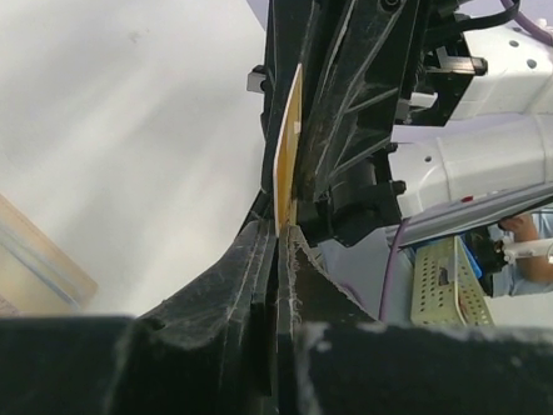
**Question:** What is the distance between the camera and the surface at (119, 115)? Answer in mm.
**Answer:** 399 mm or so.

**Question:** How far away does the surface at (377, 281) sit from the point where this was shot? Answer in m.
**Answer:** Roughly 0.745 m from the viewpoint.

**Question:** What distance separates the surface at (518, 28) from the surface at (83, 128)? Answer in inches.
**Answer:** I'd say 12.8 in.

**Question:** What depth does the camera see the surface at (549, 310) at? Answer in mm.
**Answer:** Close to 1174 mm.

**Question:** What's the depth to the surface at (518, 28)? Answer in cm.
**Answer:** It's 33.6 cm away.

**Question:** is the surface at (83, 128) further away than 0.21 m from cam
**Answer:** Yes.

